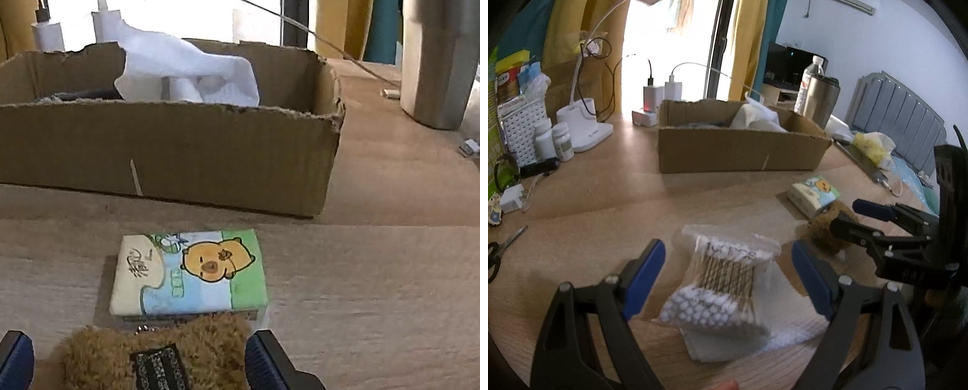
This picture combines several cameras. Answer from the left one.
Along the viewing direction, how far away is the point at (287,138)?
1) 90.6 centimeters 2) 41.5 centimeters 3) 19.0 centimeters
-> 3) 19.0 centimeters
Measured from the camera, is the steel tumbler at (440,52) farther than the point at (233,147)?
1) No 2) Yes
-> 2) Yes
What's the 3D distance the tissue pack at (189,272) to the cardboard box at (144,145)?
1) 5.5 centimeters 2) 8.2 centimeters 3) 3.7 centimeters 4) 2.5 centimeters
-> 2) 8.2 centimeters
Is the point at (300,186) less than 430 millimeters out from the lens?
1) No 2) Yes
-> 2) Yes
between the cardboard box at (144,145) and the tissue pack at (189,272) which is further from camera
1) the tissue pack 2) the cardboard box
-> 2) the cardboard box
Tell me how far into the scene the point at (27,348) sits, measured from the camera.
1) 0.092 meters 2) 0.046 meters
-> 1) 0.092 meters
